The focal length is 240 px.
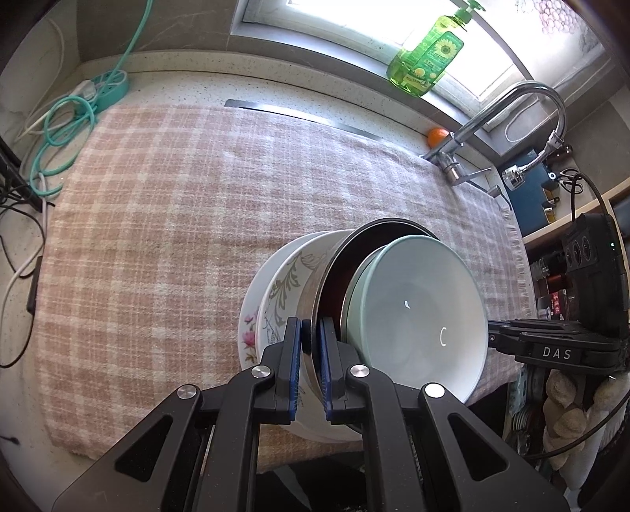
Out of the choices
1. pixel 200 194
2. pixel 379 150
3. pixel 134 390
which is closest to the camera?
pixel 134 390

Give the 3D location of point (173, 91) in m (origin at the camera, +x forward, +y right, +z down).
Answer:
(0.292, -0.238, -0.295)

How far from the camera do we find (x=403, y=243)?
0.417ft

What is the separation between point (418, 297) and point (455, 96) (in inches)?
27.33

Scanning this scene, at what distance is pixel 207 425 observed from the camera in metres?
0.06

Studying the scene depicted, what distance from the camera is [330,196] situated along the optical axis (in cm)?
27.9

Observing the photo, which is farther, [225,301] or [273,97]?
[273,97]

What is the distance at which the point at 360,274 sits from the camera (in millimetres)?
120

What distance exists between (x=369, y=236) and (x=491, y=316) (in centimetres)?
37.4

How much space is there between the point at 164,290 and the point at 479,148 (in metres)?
0.79

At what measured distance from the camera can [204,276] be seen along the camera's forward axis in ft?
0.67

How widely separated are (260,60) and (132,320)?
0.46 meters

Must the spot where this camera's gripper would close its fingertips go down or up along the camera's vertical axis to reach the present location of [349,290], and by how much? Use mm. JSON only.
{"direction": "up", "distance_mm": 21}

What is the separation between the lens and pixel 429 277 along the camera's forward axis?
0.14 metres

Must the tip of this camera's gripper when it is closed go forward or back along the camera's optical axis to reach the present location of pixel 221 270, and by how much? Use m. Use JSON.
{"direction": "forward", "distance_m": 0.081}

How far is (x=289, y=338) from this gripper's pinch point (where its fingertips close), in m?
0.03

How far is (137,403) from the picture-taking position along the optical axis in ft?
0.47

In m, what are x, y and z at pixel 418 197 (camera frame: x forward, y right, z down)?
(0.344, 0.169, -0.100)

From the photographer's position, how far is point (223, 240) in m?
0.22

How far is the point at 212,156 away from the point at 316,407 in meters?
0.27

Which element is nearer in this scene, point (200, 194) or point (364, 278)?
point (364, 278)

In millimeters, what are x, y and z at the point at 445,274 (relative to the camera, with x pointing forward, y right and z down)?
(141, 88, 9)

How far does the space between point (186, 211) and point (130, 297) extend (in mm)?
99

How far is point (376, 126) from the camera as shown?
43.3 cm

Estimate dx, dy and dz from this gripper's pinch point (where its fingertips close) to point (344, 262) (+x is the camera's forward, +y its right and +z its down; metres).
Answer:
(0.001, 0.019, -0.034)

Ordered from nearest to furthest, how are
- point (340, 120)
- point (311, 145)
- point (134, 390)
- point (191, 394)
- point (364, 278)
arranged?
point (191, 394) < point (364, 278) < point (134, 390) < point (311, 145) < point (340, 120)

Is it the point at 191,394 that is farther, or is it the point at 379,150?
the point at 379,150
